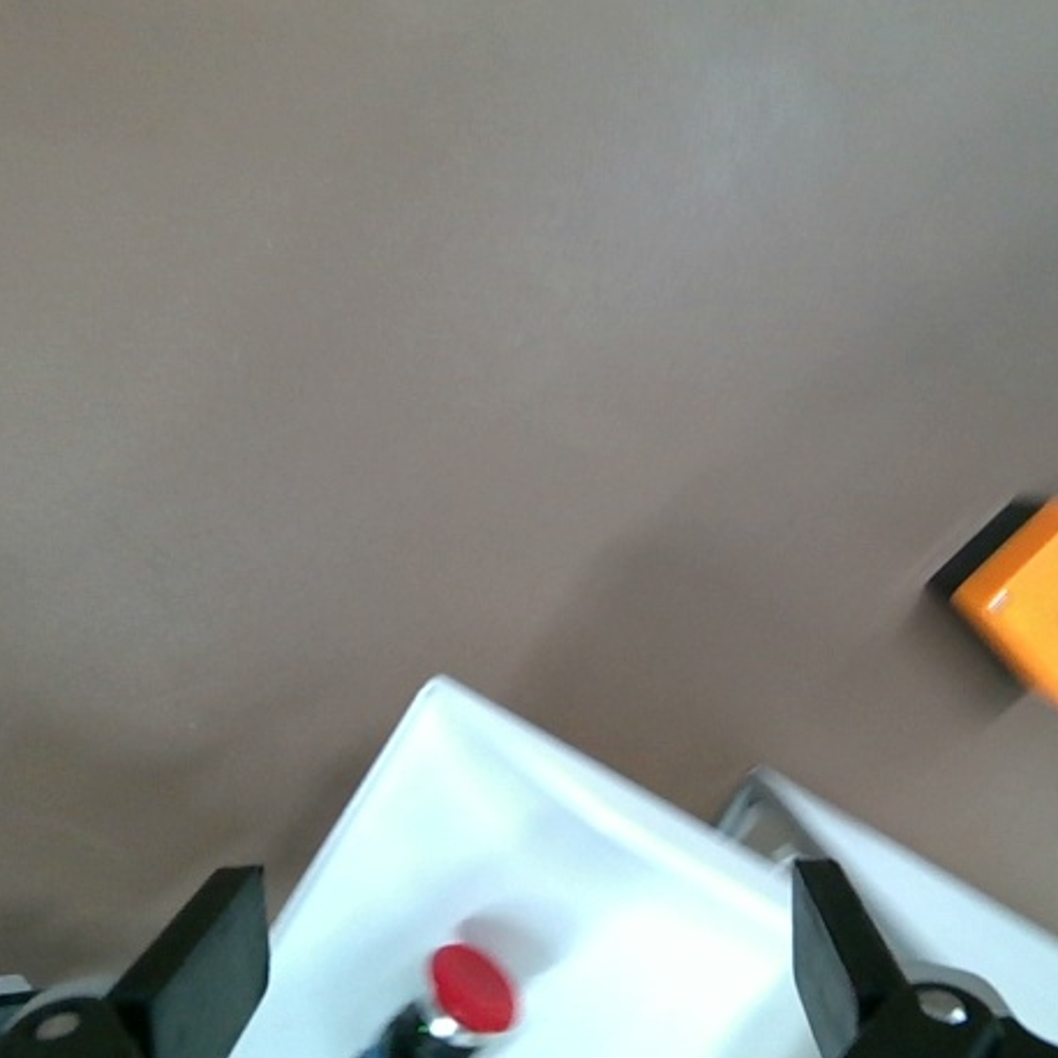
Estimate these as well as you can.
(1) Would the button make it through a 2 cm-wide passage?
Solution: no
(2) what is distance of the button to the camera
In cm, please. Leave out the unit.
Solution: 32.1
